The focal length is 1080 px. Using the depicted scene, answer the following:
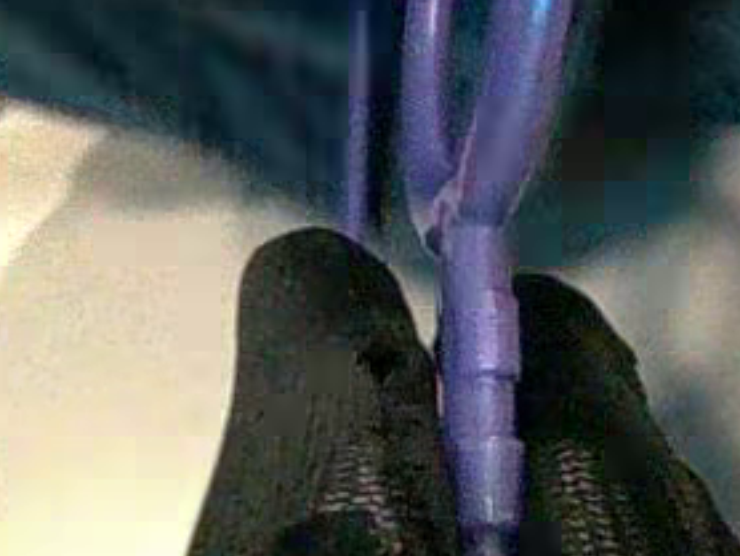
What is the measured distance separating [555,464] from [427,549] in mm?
12

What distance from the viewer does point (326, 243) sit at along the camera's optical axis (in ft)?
0.28

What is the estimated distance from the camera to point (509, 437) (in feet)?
0.23

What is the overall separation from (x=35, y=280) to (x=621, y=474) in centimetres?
27.8

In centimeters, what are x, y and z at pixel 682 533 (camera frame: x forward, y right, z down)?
(6.4, 1.8, 1.5)

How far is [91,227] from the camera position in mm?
323

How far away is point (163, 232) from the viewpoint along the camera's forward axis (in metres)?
0.30

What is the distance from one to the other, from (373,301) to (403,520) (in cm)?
2.1

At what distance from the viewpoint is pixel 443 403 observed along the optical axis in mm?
73

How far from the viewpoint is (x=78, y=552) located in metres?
0.23

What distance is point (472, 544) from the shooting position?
66 mm

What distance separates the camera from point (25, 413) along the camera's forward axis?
0.28 meters

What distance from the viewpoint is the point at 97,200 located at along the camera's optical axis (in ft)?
1.09

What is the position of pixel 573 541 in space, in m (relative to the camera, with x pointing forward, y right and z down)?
(0.063, 0.012, 0.015)

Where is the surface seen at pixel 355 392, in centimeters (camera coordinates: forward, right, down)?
(6.8, -0.1, 0.7)
